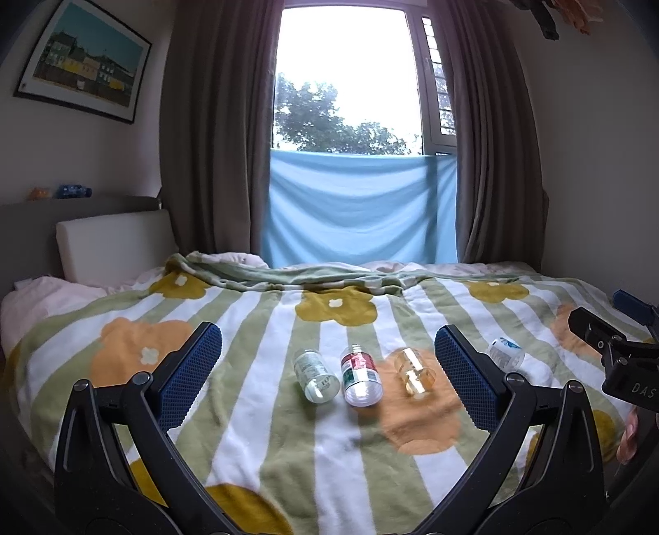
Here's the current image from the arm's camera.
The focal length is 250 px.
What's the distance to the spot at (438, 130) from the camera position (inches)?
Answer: 48.1
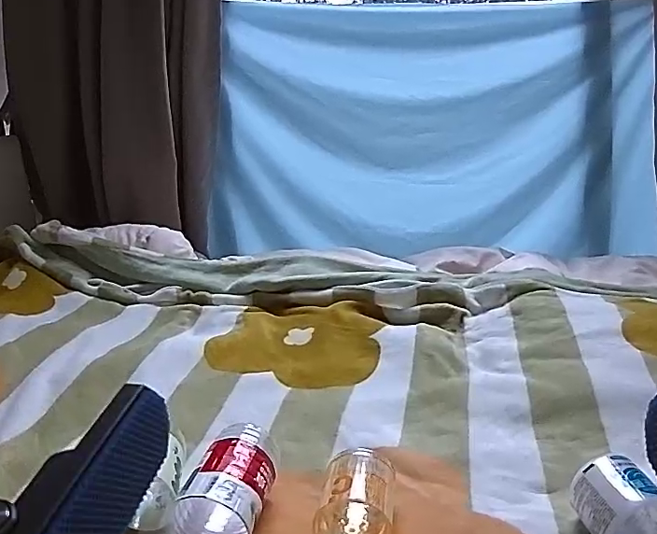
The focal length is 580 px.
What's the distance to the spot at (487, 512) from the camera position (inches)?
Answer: 16.8
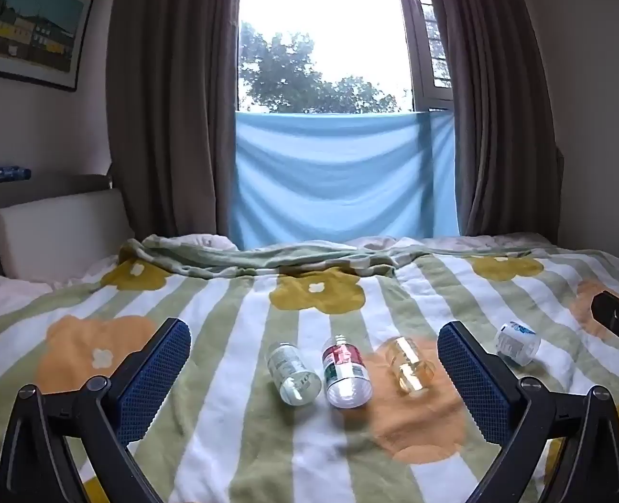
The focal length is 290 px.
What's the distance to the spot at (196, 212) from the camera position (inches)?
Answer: 42.8
